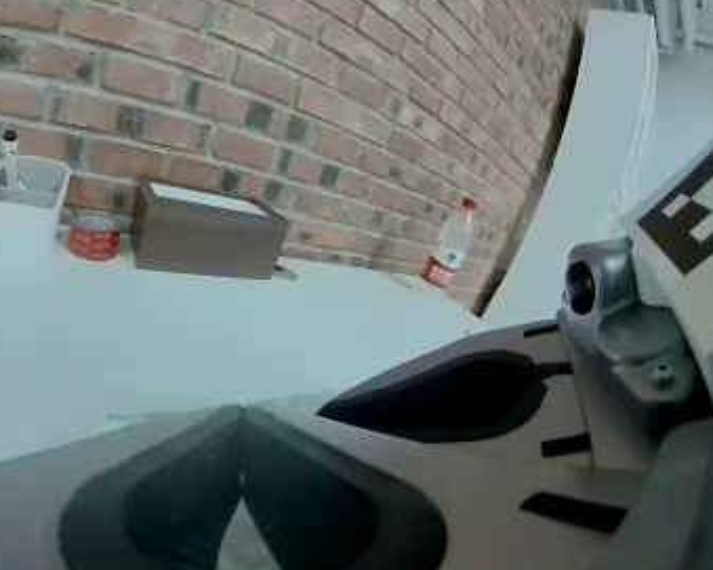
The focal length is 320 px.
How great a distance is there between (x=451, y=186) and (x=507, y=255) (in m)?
0.655

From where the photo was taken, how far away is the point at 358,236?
72.5 centimetres

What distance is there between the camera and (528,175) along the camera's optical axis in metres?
1.191

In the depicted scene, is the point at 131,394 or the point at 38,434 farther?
the point at 131,394

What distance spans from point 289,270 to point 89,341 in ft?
1.191

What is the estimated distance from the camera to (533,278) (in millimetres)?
1191

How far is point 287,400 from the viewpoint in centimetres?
26.7

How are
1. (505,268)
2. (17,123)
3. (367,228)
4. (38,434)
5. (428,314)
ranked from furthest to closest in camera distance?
(505,268), (367,228), (428,314), (17,123), (38,434)

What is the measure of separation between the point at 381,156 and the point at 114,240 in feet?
1.772

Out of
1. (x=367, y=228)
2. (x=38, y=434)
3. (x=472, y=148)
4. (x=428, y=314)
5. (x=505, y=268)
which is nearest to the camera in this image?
(x=38, y=434)

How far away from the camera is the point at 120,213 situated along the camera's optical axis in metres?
0.367

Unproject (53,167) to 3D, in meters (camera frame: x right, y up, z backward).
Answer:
(-0.381, 0.154, -0.266)

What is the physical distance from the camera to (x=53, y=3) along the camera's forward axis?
0.175 m

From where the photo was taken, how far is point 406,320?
574mm

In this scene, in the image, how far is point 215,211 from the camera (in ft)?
1.156

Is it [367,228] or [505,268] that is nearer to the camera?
[367,228]

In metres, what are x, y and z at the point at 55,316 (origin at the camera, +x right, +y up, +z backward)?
(-0.249, -0.035, -0.189)

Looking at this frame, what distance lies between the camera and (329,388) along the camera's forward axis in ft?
1.020

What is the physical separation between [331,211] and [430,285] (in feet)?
0.898

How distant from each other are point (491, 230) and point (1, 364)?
1.282m

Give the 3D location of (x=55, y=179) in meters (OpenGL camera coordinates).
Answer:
(-0.380, 0.137, -0.272)

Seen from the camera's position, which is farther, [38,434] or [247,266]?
[247,266]

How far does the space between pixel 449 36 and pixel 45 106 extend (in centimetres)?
79.7
